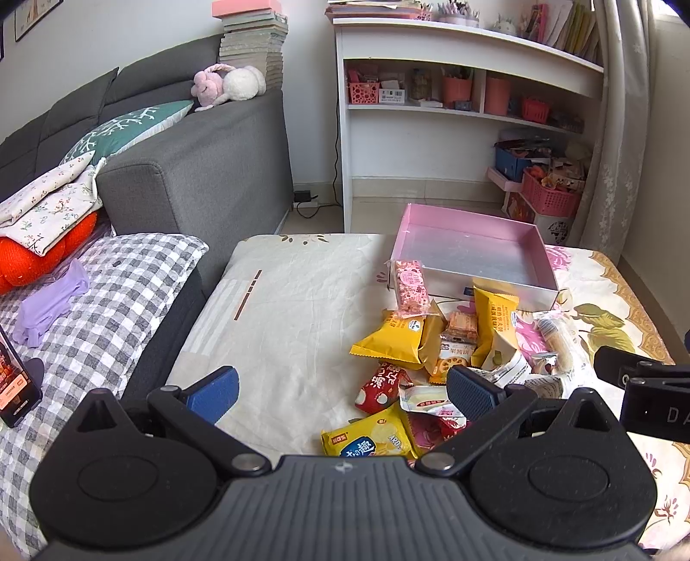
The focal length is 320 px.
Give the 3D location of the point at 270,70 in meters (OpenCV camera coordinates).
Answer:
(-0.239, -0.744, 0.865)

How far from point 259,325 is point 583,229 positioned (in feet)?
3.477

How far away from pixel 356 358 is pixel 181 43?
1.320m

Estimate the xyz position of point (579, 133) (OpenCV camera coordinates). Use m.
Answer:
(0.945, -0.638, 0.901)

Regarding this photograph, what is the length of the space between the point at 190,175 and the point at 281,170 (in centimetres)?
61.5

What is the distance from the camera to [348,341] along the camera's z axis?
0.400 meters

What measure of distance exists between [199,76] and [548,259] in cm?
96.5

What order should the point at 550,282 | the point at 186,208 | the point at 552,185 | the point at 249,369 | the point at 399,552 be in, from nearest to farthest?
the point at 399,552 < the point at 249,369 < the point at 550,282 < the point at 186,208 < the point at 552,185

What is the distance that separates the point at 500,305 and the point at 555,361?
0.104 meters

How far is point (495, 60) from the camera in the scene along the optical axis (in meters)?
0.641

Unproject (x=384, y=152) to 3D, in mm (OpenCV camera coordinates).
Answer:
(177, -601, 1270)

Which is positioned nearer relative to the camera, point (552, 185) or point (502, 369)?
point (502, 369)

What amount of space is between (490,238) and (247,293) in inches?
17.32

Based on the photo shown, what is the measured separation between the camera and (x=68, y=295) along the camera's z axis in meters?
0.350

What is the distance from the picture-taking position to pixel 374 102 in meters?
0.995

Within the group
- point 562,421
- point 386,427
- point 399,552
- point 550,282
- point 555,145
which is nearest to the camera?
point 399,552

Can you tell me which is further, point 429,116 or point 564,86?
point 429,116

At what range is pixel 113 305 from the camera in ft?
1.168

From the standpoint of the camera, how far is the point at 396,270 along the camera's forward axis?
401 millimetres

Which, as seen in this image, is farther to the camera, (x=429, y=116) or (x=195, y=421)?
(x=429, y=116)

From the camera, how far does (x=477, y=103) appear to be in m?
0.943

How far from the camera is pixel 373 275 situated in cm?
49.1

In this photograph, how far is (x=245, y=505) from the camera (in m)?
0.046
